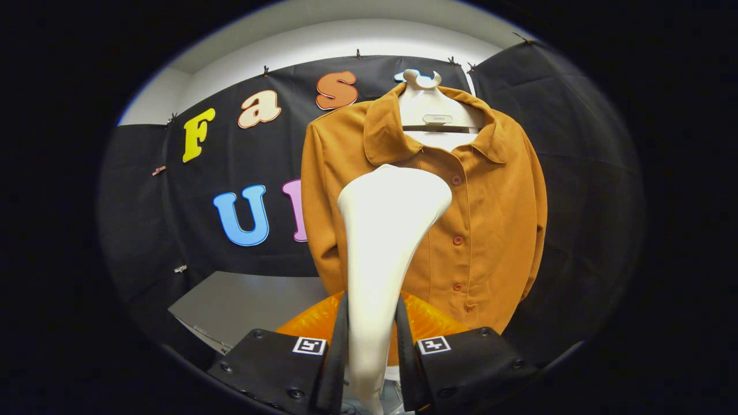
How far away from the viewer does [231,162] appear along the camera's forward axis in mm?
690

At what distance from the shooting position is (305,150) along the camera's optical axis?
0.264m

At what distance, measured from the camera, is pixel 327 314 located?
99 mm

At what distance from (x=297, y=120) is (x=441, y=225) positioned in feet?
2.643

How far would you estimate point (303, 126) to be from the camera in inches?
28.13

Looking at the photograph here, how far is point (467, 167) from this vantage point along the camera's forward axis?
0.790 ft

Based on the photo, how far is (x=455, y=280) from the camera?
26.5 cm

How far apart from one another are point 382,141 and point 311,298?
1.286 ft

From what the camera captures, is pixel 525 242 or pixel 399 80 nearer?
pixel 525 242

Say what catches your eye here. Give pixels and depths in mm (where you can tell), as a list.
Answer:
- white hanger [429,112]
- white garment steamer [383,230]: 124 mm
- black cloth wall [577,202]
- mustard-orange buttoned shirt [484,219]: 249 mm

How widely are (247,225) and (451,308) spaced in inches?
35.71

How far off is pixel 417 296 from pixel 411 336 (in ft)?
0.707

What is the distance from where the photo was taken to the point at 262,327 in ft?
0.864

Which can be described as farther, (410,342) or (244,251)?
(244,251)

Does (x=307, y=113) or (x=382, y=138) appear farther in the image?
(x=307, y=113)

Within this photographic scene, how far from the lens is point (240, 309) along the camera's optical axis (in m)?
0.307

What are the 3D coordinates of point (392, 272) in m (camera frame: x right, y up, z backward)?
(0.013, -0.043, -0.117)

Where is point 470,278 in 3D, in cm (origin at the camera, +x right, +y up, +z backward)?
(16.0, -11.9, -26.2)
